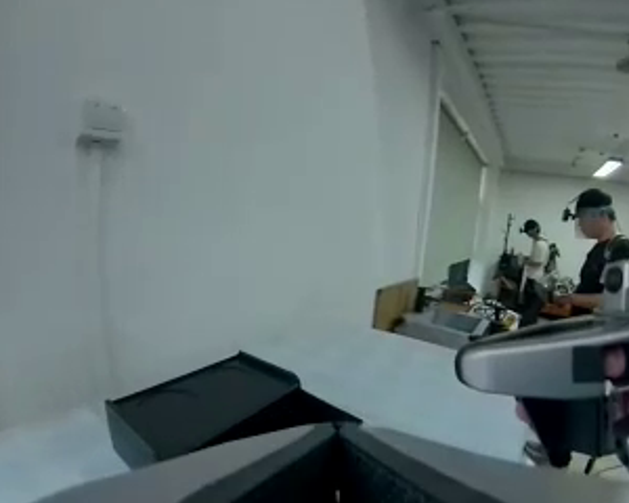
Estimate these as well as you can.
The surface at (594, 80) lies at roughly 2.195 meters from the camera.
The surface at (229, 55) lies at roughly 0.799 meters from the camera.
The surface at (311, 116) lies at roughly 1.112 meters from the camera.
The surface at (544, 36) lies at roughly 1.906 meters from the camera.
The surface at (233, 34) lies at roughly 0.794 meters from the camera.
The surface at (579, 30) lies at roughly 1.651 meters from the camera.
